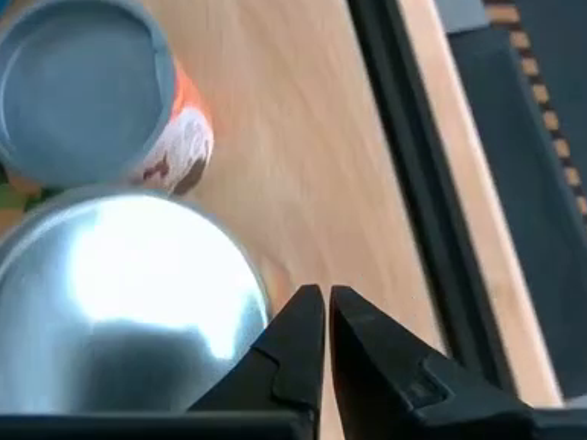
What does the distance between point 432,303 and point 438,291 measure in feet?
0.066

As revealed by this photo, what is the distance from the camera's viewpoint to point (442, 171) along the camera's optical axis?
231mm

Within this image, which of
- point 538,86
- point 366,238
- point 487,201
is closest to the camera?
point 366,238

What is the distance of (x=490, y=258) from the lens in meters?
0.232

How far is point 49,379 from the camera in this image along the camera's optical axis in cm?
11.0

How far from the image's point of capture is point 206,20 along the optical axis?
215mm

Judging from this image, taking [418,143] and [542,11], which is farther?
[542,11]

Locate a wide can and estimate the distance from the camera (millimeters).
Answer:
(107,308), 115 millimeters

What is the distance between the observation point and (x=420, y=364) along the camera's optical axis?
0.069 metres

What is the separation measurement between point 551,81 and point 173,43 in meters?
1.125

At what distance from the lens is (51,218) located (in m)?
0.117

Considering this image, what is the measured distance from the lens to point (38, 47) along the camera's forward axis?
0.528 feet

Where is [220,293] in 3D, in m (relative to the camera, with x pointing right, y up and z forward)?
(-0.018, -0.018, 0.118)

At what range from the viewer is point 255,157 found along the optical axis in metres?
0.206

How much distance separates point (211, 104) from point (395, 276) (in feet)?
0.342

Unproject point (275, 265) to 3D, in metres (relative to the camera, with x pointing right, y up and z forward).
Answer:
(-0.007, -0.019, 0.200)

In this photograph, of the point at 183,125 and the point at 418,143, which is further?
the point at 418,143

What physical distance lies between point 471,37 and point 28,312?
65.9cm
